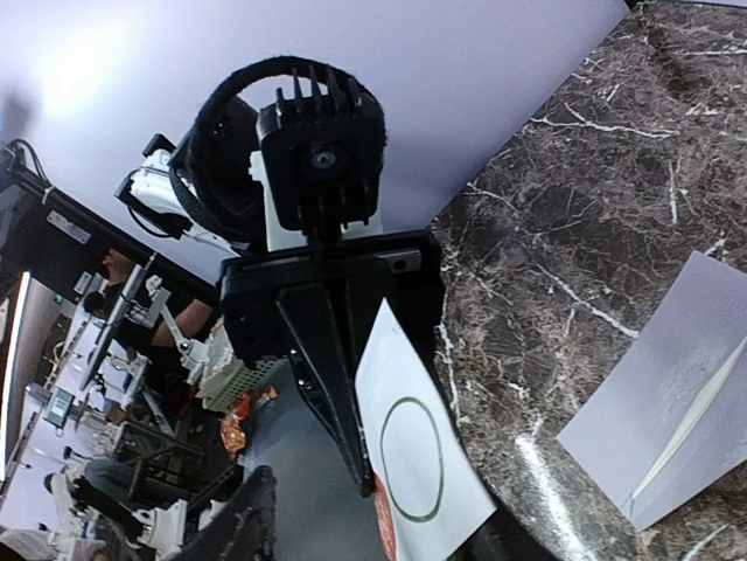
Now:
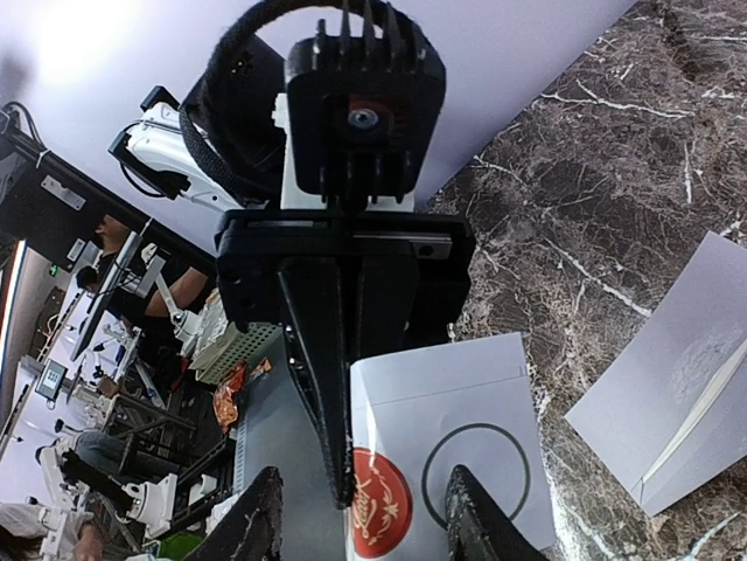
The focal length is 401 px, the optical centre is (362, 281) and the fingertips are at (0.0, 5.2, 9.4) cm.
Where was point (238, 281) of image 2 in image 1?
[242, 318]
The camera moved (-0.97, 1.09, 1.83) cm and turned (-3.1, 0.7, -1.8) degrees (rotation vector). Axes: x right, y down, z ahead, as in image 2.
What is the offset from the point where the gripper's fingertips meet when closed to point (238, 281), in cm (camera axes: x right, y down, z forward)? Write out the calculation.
In image 1: (242, 318)
Lens distortion: too large to triangulate
Depth by eye: about 14.7 cm
Right of the camera: about -4.7 cm
Down from the camera: about 0.0 cm
From the fingertips = (right, down, depth) - fingertips = (-4.7, 0.0, 14.7) - (0.0, 5.2, 9.4) = (-4.7, -5.2, 5.3) cm
Between the fingers? no
